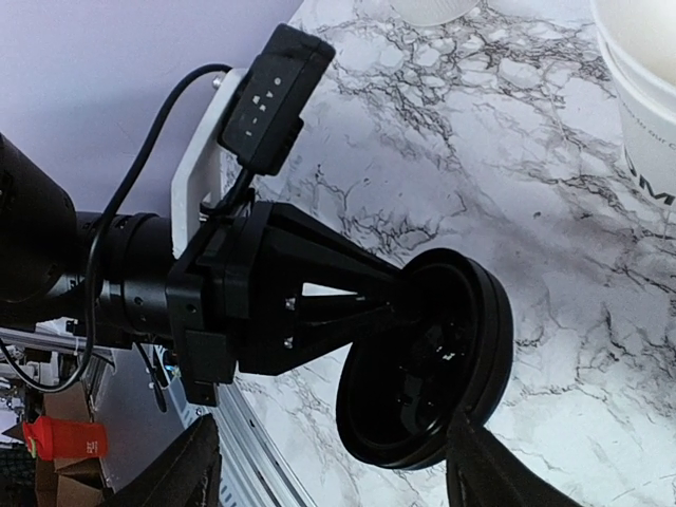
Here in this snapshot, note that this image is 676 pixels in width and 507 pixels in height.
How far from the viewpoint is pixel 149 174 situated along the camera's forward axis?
53.5 centimetres

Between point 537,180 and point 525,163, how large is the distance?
15 millimetres

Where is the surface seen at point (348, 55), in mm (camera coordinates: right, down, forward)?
(21, -215, 362)

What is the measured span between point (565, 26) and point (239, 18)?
45.6 centimetres

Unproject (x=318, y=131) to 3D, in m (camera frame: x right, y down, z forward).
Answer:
(-0.011, -0.122, 0.360)

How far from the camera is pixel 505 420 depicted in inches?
7.28

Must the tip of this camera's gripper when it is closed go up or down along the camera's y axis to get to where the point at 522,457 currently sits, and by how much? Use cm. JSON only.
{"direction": "down", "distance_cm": 7.1}

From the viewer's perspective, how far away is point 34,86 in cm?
35.2

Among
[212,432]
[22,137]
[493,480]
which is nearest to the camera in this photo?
[493,480]

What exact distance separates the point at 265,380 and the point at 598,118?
0.345 meters

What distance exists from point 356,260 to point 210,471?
0.333 feet

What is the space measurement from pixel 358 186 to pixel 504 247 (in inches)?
5.39

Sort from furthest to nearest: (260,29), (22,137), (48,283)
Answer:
(260,29) > (22,137) > (48,283)

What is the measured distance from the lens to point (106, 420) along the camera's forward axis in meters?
0.600

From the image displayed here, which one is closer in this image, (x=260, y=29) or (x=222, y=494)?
(x=222, y=494)

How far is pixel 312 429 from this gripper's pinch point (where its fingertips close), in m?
0.206

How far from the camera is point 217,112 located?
0.114 meters

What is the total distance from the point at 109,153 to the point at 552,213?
1.860 ft

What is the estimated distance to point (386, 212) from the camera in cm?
28.2

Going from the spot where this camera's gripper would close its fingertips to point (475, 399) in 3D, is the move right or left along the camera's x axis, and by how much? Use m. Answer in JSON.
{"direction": "right", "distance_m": 0.047}

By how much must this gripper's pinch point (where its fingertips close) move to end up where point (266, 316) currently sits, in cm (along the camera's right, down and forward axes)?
(-2.6, -2.5, 5.1)

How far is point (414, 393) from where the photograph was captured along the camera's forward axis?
143 mm

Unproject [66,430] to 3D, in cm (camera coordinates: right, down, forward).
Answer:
(-51.8, 35.3, 52.5)

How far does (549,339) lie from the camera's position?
0.595 feet

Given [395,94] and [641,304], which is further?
[395,94]

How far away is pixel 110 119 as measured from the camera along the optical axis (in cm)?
45.0

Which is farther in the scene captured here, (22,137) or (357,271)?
(22,137)
